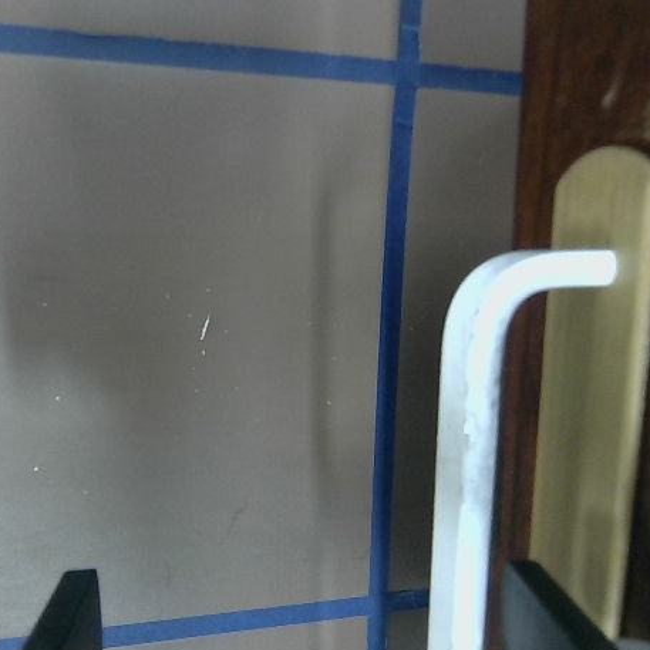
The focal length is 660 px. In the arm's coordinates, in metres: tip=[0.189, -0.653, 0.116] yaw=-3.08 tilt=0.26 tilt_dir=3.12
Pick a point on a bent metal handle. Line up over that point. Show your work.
Bent metal handle: at (465, 470)
Where the gripper would land: (200, 442)
Offset right in the picture ≈ 0.040 m
Offset up in the picture ≈ 0.027 m (measured parallel to the ground, though from here the point appears below the landing spot)
Picture right, in the arm's axes = (cos(yaw), sin(yaw)) = (cos(-3.08), sin(-3.08)) = (-0.998, -0.062)
Picture up, in the arm's axes = (-sin(yaw), cos(yaw)) = (0.062, -0.998)
Move = offset right · picture right + offset up · picture up = 0.040 · (-0.998, -0.062) + 0.027 · (0.062, -0.998) = (-0.038, -0.029) m
Target = tip + move = (0.189, -0.653) + (-0.038, -0.029) = (0.151, -0.682) m
Distance to move = √((-0.038)² + (-0.029)²) = 0.048 m
Already lined up (within 0.02 m)? 0.048 ≥ 0.02, so no
